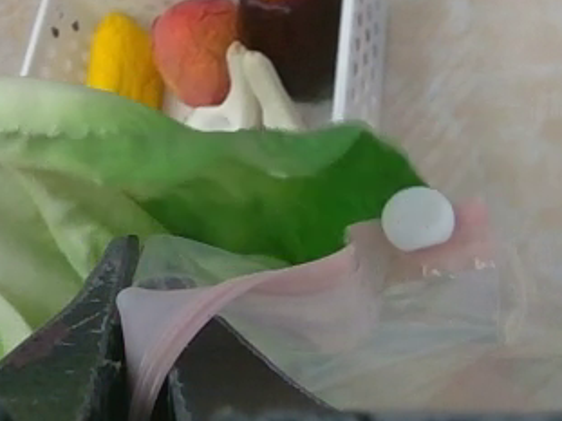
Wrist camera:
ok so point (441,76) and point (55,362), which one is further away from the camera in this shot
Point (441,76)
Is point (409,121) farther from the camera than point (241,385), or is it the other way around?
Point (409,121)
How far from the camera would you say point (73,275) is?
About 7.6 in
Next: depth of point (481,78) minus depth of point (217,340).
About 13.4 in
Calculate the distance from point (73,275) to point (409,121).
About 11.4 in
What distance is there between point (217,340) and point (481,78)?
About 14.6 in
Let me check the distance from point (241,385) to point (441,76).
About 15.3 in
